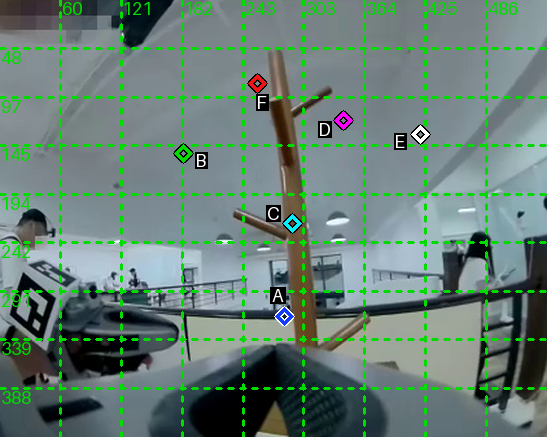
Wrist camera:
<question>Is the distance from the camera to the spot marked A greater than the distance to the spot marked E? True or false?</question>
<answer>False</answer>
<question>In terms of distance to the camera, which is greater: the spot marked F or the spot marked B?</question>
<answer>spot marked B</answer>
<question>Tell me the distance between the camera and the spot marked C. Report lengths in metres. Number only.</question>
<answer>0.28</answer>
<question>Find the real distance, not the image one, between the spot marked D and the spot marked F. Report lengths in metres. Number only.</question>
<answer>1.50</answer>
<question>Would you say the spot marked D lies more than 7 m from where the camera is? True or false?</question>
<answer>False</answer>
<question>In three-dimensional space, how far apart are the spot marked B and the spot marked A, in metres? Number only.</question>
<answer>3.42</answer>
